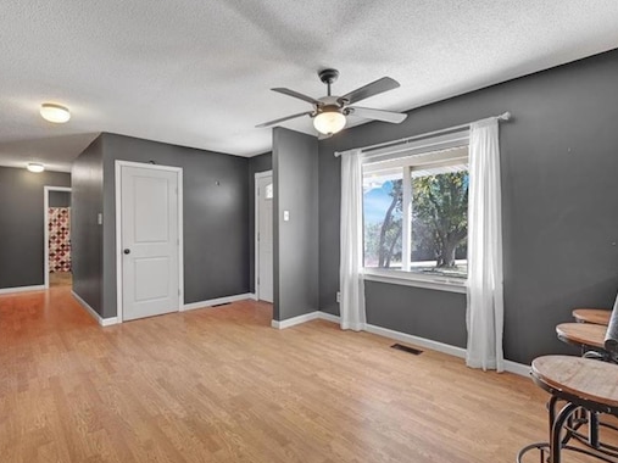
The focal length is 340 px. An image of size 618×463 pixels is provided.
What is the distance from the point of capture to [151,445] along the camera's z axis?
1923mm

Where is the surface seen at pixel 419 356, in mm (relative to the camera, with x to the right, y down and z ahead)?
(1102, 1263, 3464)

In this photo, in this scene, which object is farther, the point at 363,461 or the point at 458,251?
the point at 458,251

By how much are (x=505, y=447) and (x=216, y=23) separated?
10.2 ft

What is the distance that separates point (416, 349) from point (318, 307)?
5.09 feet

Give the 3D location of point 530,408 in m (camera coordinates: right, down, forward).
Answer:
(1.56, 1.26, 2.49)

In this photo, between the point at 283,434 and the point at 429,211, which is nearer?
the point at 283,434

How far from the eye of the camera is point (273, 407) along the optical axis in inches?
94.5

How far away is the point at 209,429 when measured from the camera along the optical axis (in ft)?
6.91

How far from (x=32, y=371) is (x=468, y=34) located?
174 inches

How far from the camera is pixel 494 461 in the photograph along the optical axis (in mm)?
1923

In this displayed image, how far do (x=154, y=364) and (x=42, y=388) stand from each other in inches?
34.2

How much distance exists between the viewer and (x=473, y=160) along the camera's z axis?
3.30m

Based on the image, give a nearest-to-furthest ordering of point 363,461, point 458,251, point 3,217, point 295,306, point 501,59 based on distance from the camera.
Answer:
point 363,461
point 501,59
point 458,251
point 295,306
point 3,217

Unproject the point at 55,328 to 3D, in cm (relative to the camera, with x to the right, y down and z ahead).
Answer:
(-330, 126, 411)

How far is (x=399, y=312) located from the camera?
396cm

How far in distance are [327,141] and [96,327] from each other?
397 cm

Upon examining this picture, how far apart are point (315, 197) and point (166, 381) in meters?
3.02

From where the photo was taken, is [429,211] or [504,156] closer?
[504,156]

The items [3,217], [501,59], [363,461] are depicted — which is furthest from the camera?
[3,217]

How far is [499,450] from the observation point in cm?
202

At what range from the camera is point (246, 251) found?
617cm

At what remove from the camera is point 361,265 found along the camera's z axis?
427 cm
